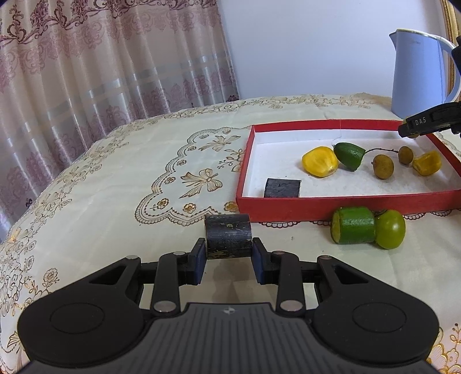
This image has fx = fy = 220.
Pushing the green fruit wedge at pixel (349, 153) leftward: does that bring it nearer the image centre?
Answer:
yes
If the camera panned right, would the green fruit wedge at pixel (349, 153)'s distance from the centre of the view grow?
Answer:
no
A point further along the ray from the stem at pixel (372, 150) past the dark block at pixel (276, 187) lies on which side of the dark block at pixel (276, 187), right or left?
Answer:
left
